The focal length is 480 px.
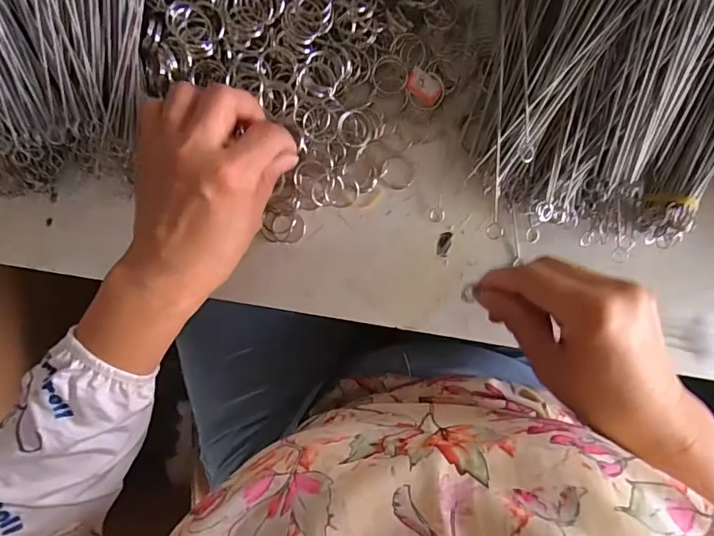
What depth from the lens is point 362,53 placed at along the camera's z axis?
1.040ft

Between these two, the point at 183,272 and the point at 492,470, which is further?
the point at 183,272

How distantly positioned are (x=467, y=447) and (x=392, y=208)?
180 mm

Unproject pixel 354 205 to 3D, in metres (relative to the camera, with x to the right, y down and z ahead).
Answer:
(-0.001, -0.045, 0.344)

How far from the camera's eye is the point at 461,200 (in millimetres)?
338

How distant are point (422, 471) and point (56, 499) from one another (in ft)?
0.681

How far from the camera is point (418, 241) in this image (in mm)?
344

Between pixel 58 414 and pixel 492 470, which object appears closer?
pixel 492 470

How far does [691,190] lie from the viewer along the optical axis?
0.295 meters

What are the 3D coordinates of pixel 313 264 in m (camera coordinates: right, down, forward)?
(-0.032, -0.002, 0.352)

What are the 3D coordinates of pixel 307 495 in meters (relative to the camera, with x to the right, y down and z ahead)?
(-0.021, 0.099, 0.208)

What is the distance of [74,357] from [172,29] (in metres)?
0.205

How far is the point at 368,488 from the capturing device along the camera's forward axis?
7.99 inches

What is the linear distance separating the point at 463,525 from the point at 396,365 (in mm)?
233

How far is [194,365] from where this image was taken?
48.1 cm

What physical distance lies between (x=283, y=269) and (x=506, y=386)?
183mm

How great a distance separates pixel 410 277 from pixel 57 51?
266mm

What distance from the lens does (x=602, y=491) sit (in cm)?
19.3

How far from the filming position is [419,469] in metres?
0.208

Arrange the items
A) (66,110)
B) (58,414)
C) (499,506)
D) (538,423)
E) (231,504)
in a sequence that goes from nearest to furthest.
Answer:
(499,506) < (231,504) < (538,423) < (58,414) < (66,110)

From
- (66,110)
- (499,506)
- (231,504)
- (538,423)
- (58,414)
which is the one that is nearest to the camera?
(499,506)

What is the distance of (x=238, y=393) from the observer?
460 millimetres

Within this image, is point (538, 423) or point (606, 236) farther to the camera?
point (606, 236)
